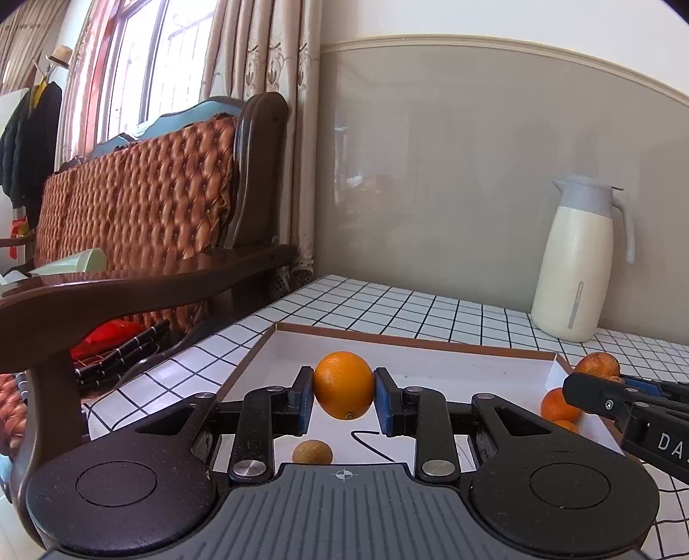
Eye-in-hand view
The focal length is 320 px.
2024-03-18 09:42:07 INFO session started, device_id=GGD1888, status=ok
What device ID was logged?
GGD1888
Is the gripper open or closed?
The gripper is partly closed, with its jaws around a round orange object.
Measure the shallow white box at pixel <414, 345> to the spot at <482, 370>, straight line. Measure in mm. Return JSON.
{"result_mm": 83}
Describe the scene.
A black gripper holds a round orange fruit above a shallow white box on a table with a grid-patterned surface. A cream pitcher with a grey top stands near the wall. On the left is a dark wooden seat with a tufted brown back, in front of a curtained window.
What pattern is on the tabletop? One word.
Grid
